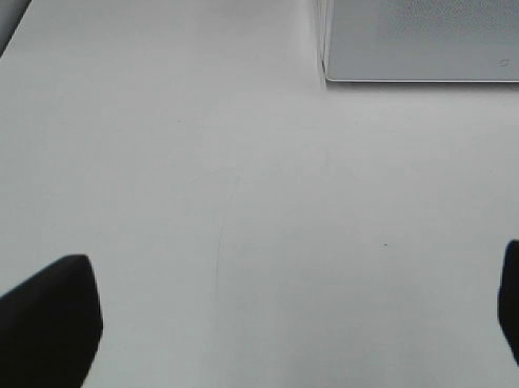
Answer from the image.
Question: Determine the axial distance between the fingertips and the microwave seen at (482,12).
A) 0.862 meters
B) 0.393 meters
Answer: B

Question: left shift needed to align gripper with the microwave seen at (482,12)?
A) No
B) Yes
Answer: A

